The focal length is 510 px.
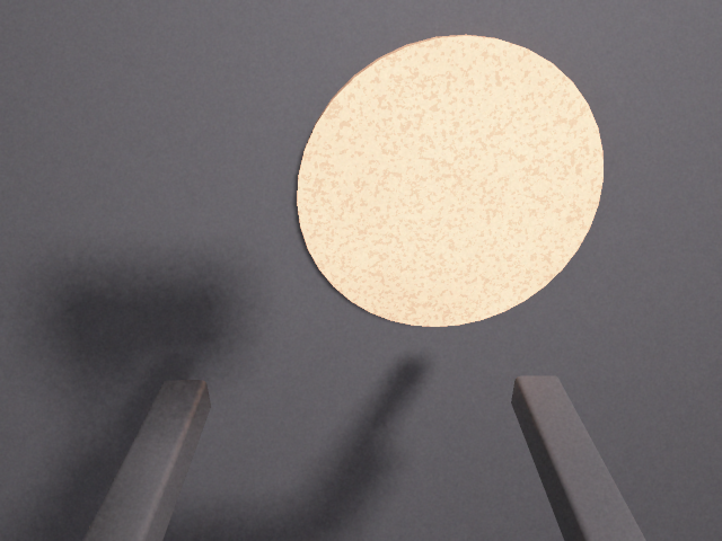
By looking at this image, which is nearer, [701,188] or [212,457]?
[701,188]

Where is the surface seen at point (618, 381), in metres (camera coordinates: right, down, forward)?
(0.104, 0.045, 0.205)

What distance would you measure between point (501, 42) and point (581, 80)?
2.8 cm

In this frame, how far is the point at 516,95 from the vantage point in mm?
144

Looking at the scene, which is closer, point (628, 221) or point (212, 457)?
point (628, 221)

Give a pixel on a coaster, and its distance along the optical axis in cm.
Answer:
(449, 180), 15.6 cm

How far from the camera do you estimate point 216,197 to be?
0.524 feet

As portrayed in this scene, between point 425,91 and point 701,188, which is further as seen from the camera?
point 701,188

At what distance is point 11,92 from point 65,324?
0.080 metres

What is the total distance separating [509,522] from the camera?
248 millimetres

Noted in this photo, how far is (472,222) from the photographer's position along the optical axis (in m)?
0.163

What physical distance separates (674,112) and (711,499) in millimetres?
200

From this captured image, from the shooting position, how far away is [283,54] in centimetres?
14.0

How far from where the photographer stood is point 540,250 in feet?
0.555

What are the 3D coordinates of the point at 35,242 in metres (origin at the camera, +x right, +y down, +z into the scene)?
(-0.106, -0.009, 0.165)

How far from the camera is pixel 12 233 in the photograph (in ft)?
0.535

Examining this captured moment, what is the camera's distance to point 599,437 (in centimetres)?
22.1

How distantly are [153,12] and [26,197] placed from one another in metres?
0.071
